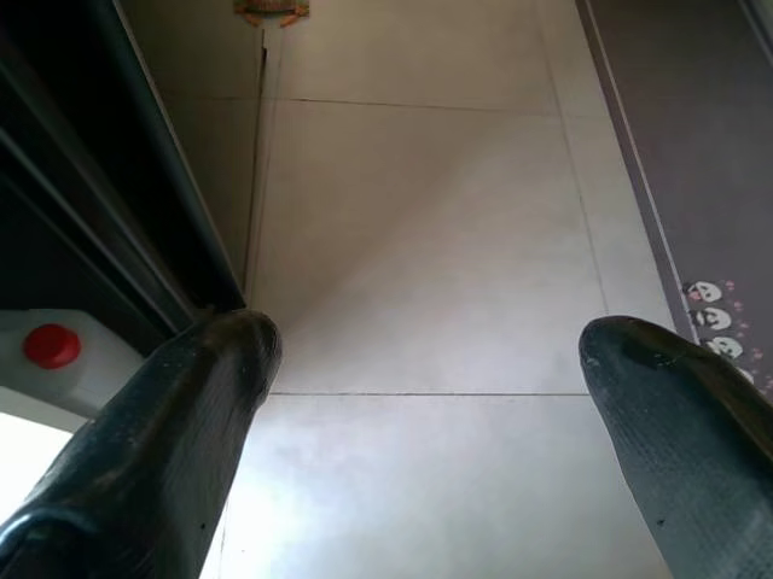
Say the depth of the red cap.
a. 107 mm b. 217 mm c. 440 mm

c. 440 mm

How wide is the red cap from the gripper's point of view?
a. 74 mm b. 48 mm c. 31 mm

b. 48 mm

